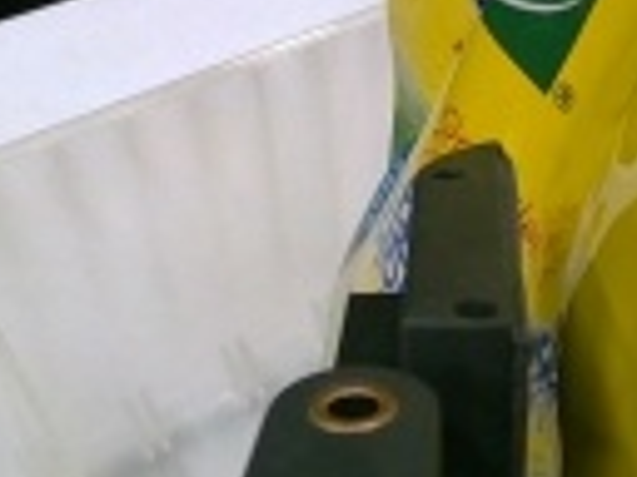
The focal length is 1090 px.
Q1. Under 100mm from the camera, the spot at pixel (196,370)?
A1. no

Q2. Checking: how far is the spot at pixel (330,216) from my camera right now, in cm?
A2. About 26.3cm.

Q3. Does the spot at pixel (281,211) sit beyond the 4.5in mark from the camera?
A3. yes

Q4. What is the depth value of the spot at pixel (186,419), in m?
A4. That's 0.274m.

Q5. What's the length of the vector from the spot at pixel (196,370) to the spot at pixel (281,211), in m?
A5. About 0.044m, straight-line.

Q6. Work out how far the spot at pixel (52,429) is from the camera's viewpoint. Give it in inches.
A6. The spot at pixel (52,429) sits about 9.8in away.

